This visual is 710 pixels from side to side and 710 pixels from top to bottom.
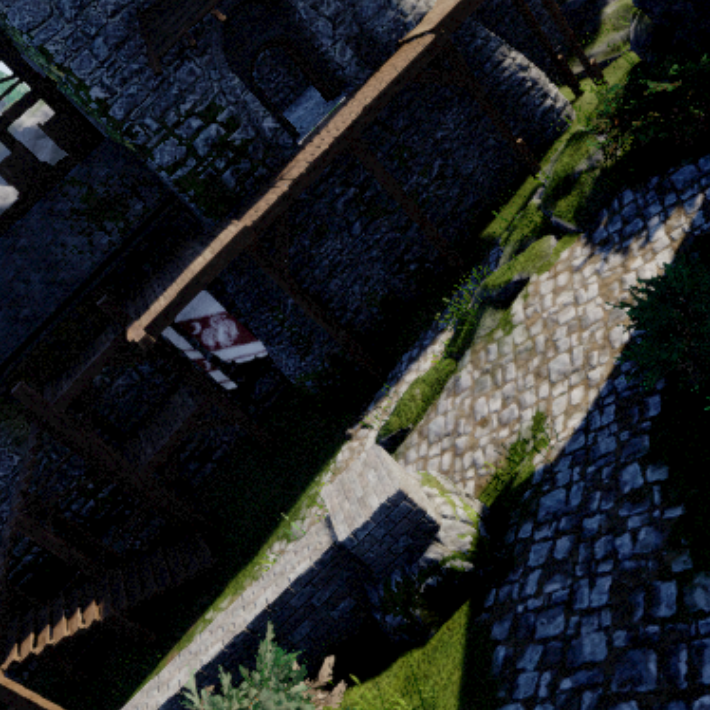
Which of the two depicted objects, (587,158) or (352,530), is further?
(587,158)

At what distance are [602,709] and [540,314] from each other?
278 inches

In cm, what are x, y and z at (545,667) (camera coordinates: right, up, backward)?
(171, -275, -616)

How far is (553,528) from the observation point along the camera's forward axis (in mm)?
7778

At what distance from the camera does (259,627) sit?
8.12 metres

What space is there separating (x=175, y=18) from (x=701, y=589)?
54.8 feet

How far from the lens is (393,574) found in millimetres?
8053

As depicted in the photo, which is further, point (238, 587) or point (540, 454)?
point (238, 587)

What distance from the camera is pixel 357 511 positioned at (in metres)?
7.83

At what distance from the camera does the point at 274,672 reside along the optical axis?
22.2 ft

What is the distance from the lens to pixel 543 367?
10.6m

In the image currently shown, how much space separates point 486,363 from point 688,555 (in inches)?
238

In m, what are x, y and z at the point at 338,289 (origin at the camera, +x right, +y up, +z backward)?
(-0.52, 2.16, -18.82)

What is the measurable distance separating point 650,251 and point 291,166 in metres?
10.1

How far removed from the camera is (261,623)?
26.6ft

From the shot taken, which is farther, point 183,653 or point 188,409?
point 188,409

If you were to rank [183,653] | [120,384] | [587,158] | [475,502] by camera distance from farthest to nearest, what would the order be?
[120,384] > [587,158] > [475,502] > [183,653]

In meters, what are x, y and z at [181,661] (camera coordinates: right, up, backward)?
(-2.26, -3.84, -8.46)

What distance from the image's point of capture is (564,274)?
37.6 feet

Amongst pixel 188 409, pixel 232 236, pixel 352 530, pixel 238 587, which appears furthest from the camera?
pixel 188 409

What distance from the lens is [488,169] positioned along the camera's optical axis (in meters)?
19.7

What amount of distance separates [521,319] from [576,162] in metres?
3.72

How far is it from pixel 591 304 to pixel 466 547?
190 inches
